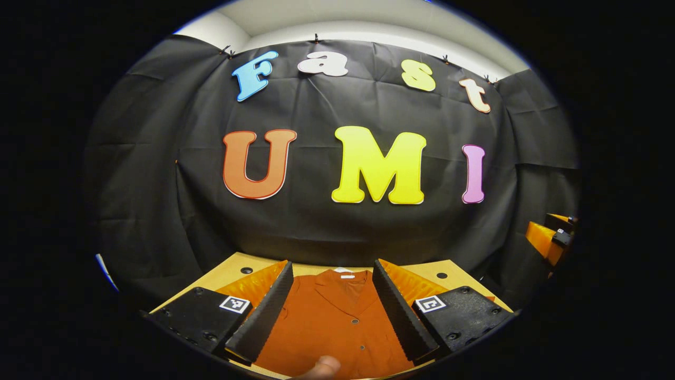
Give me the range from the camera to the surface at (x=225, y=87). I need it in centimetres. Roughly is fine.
About 53 centimetres from the camera.
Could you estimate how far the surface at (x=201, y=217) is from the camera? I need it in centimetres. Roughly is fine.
Roughly 58 centimetres.
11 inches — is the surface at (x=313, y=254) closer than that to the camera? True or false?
false
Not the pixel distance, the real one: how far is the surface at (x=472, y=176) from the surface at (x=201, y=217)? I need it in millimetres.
roughly 1167 millimetres
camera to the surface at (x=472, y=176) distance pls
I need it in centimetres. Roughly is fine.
That's 49 centimetres.
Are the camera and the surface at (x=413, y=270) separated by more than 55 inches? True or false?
false
